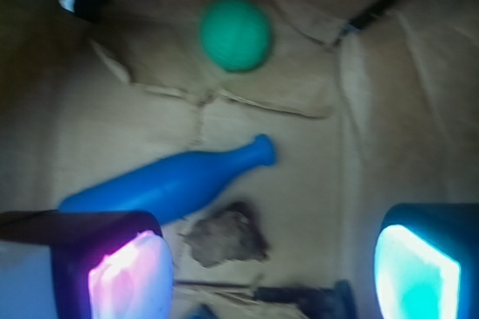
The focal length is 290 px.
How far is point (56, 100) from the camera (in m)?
0.16
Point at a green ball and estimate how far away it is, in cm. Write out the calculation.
Position in the image: (236, 34)
Opposite edges: (200, 34), (270, 34)
Size in pixels = 270 - 200 = 70 px
Physical size ≈ 3.8 cm
Distance = focal length * physical size / size in pixels = 290 * 3.8 / 70 = 15.7 cm
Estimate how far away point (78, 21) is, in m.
0.16
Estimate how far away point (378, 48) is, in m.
0.15
